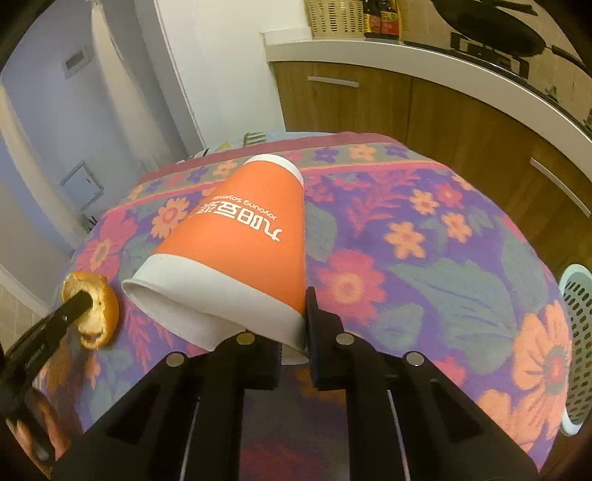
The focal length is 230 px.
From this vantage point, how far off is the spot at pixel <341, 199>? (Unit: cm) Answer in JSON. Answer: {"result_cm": 18.2}
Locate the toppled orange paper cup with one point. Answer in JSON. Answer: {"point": [244, 244]}
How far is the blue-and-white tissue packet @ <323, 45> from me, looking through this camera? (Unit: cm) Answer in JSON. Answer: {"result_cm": null}
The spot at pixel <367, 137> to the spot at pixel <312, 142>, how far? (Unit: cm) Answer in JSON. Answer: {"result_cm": 6.5}
